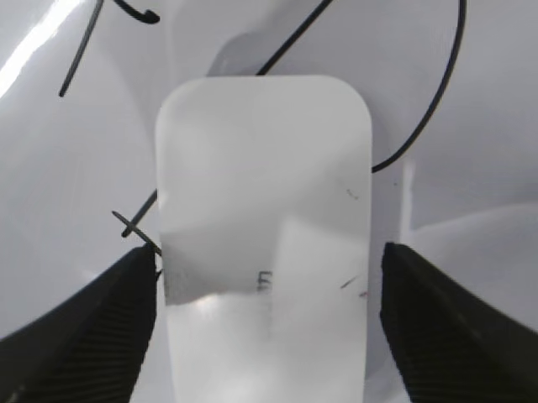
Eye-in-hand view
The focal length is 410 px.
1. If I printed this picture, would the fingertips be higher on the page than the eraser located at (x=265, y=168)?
No.
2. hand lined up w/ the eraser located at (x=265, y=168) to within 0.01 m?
No.
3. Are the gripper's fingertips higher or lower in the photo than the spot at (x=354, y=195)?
Lower.
